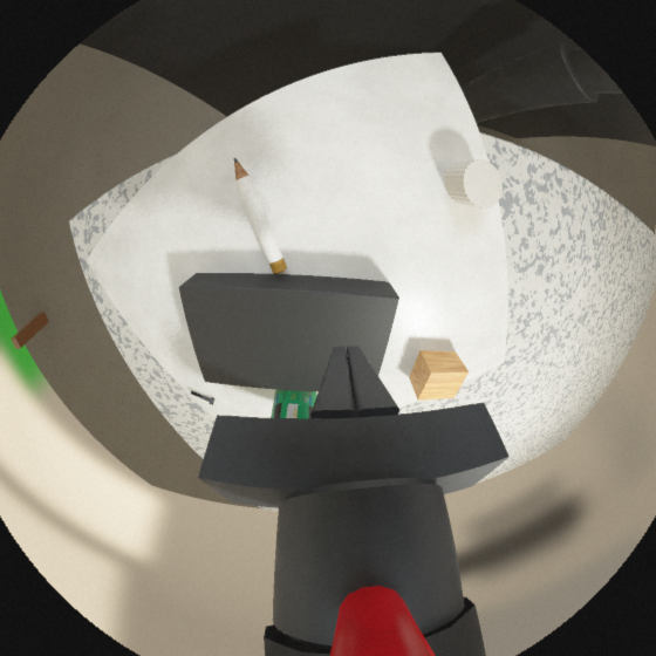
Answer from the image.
Q1. What depth does the camera see the cap @ <473, 183> at?
A1. 12.8 centimeters.

Q2. what is distance of the spot at <159, 367> to the camera
A2. 26.1 centimeters.

Q3. Which is closer to the camera if you compare the box @ <284, 326> and the bolt @ <203, 396>?
A3. The box.

Q4. Could you estimate how far the marker @ <259, 219> is from the camera?
A4. 16.2 centimeters.

Q5. How far is the marker @ <259, 219> located from the cap @ <473, 183>?
A5. 16.6 centimeters.

Q6. Which has the lower depth value, the spot at <450, 211> or the block @ <437, 375>?
A6. The spot at <450, 211>.

Q7. What's the camera depth reading for the spot at <376, 250>?
A7. 19.0 centimeters.

Q8. Nearer to camera: the spot at <594, 326>, or the spot at <240, 145>?
A8. The spot at <240, 145>.

